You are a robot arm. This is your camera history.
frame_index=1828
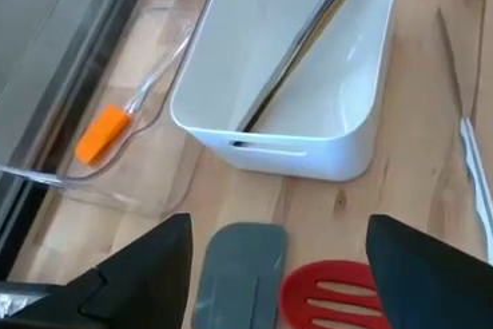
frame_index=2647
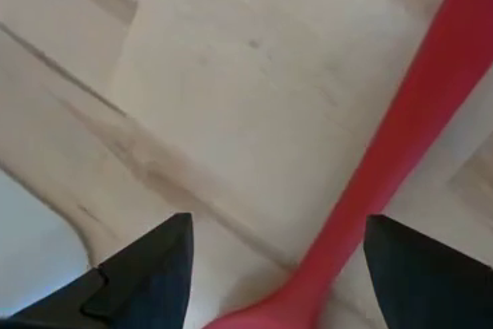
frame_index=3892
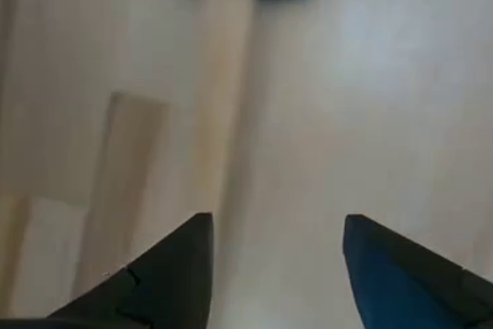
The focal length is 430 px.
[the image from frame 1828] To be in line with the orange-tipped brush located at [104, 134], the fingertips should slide 0.141 m left.
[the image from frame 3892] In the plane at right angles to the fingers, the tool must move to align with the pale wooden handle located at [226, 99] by 0.016 m left and 0.017 m up.
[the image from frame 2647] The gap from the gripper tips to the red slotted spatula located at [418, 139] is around 0.059 m.
